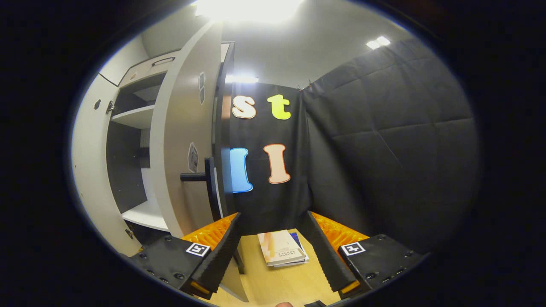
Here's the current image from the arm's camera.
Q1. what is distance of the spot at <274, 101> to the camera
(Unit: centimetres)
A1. roughly 103.1 cm

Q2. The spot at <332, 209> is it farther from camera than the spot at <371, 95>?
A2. yes

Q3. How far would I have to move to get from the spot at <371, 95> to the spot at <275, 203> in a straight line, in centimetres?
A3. roughly 98.4 cm

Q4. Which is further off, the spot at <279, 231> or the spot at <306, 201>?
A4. the spot at <306, 201>

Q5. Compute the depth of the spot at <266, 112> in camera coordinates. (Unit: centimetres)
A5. roughly 97.6 cm

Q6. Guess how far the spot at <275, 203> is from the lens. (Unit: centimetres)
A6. roughly 89.8 cm

